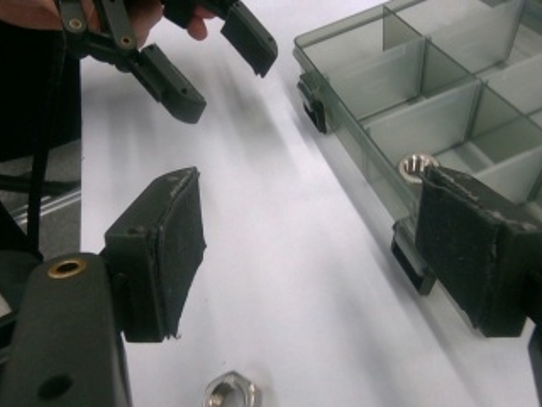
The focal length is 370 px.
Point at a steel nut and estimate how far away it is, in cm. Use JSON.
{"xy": [231, 385], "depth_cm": 14.6}
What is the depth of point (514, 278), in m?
0.072
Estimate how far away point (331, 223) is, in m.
0.196
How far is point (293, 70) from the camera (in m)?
0.287
